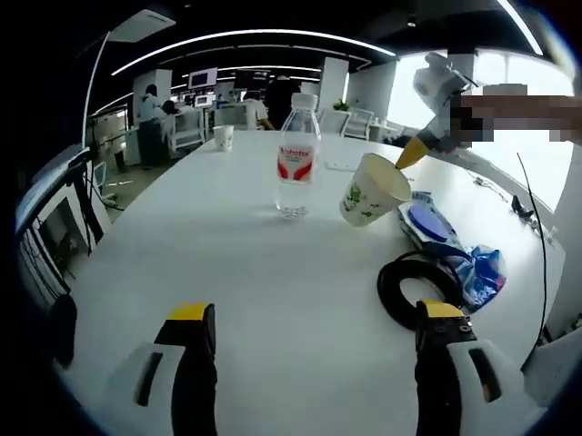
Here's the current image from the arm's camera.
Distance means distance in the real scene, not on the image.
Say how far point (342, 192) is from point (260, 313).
293 millimetres

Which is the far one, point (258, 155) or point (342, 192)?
Point (258, 155)

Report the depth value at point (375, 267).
222 millimetres

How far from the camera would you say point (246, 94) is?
2432 millimetres

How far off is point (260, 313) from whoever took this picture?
159 millimetres

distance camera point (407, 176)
555 millimetres

